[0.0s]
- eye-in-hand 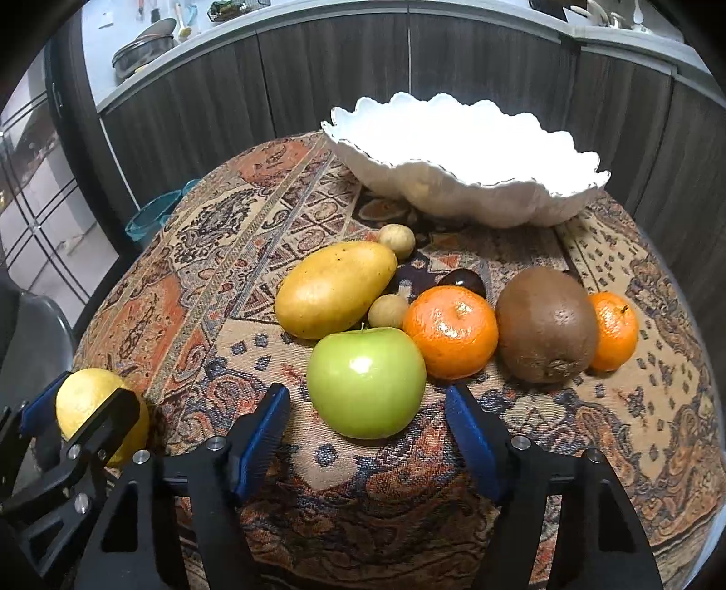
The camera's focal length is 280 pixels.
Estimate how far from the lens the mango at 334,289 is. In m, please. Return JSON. {"estimate_m": 0.136}
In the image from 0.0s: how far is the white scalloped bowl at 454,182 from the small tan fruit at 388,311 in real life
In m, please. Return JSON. {"estimate_m": 0.086}
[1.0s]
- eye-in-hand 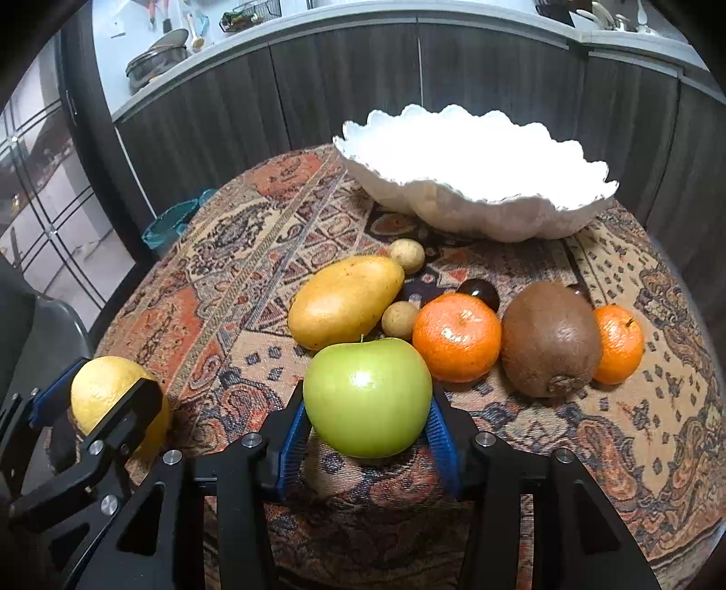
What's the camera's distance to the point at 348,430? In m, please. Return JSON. {"estimate_m": 0.087}
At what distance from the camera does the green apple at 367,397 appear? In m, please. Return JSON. {"estimate_m": 0.087}
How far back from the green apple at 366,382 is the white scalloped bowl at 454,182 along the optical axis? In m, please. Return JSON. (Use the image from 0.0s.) {"estimate_m": 0.049}
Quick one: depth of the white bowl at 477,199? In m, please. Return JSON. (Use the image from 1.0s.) {"estimate_m": 0.151}
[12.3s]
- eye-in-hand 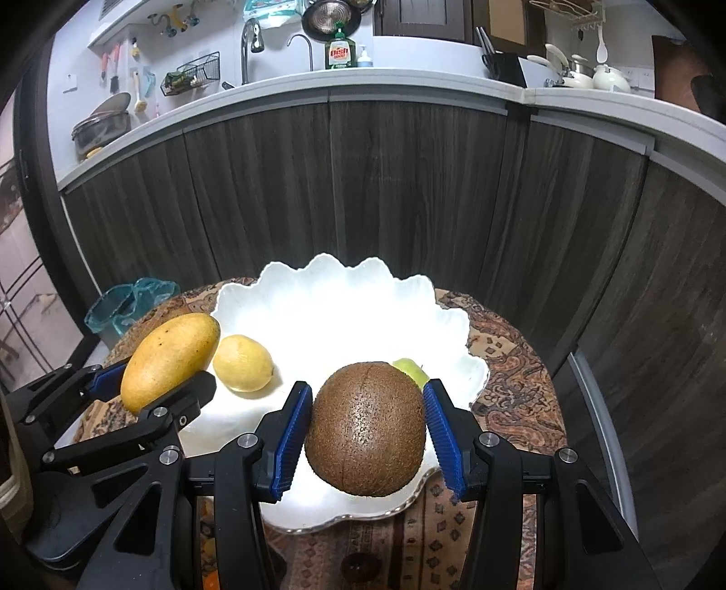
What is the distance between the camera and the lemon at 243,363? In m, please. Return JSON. {"estimate_m": 0.235}
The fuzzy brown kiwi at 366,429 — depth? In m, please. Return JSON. {"estimate_m": 0.096}
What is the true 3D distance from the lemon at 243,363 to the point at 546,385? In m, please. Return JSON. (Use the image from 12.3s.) {"estimate_m": 0.317}
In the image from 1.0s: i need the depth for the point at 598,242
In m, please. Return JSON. {"estimate_m": 0.203}
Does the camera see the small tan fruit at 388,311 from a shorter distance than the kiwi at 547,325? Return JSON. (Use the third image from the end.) {"estimate": false}
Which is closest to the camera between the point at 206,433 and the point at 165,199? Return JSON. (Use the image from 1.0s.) {"estimate": "point at 206,433"}
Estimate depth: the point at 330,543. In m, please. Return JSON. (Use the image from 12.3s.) {"estimate_m": 0.161}
